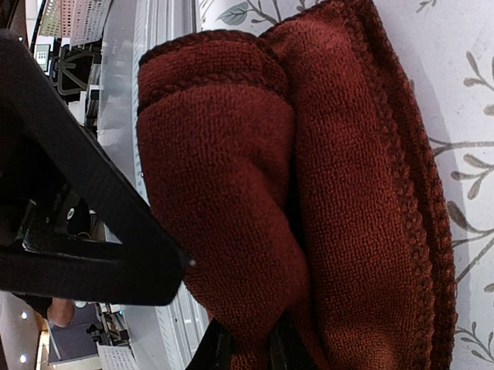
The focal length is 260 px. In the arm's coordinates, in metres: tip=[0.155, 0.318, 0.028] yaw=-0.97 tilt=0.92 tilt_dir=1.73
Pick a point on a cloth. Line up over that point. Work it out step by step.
Cloth: pixel (290, 173)
Where the gripper would land: (297, 294)
Offset right in the picture ≈ 0.014 m, after correcting for the viewing angle (in raw pixels, the point is left of the landing spot)
Offset up in the picture ≈ 0.056 m
Picture right, in the arm's axes = (cos(yaw), sin(yaw)) = (cos(-0.97), sin(-0.97)) = (0.565, -0.825)
Picture up, in the arm's axes = (-sin(yaw), cos(yaw)) = (0.825, 0.565)
Move = offset right × picture right + offset up × picture up = 0.014 × (0.565, -0.825) + 0.056 × (0.825, 0.565) = (0.054, 0.020) m
Goal = tip + move = (0.155, 0.318) + (0.054, 0.020) = (0.209, 0.338) m
Distance to move = √(0.054² + 0.020²) = 0.058 m
Lined up already (within 0.02 m)? 0.058 ≥ 0.02, so no
